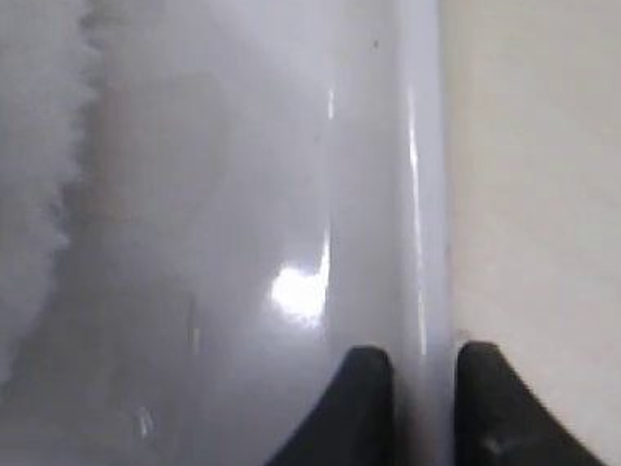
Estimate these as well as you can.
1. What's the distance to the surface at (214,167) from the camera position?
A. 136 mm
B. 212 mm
A
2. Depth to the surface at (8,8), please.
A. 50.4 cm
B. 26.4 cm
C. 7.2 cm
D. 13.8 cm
D
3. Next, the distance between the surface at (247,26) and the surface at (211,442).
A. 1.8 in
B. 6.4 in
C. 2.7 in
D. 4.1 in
C
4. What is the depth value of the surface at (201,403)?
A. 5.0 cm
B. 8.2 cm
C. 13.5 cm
C
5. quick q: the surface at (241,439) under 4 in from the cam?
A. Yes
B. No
B
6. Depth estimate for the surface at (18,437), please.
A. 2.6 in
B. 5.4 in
B
